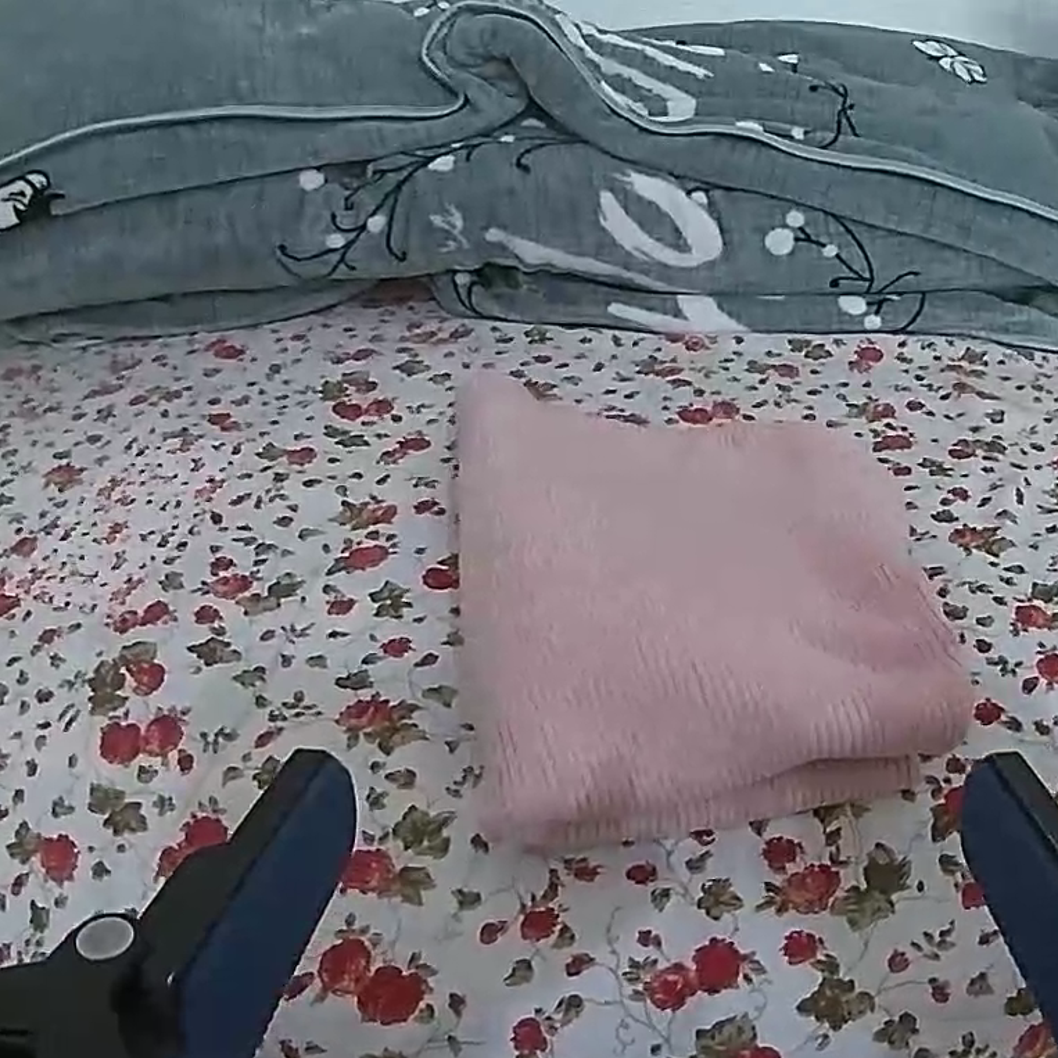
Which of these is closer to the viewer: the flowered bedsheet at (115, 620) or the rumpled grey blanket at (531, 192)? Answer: Looks like the flowered bedsheet.
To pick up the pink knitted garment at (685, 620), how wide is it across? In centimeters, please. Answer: Roughly 18.9 cm.
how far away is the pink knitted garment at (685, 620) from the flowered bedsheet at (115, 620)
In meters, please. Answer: About 0.283 m apart.
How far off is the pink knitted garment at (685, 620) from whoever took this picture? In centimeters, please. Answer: It's roughly 31.8 cm from the lens.
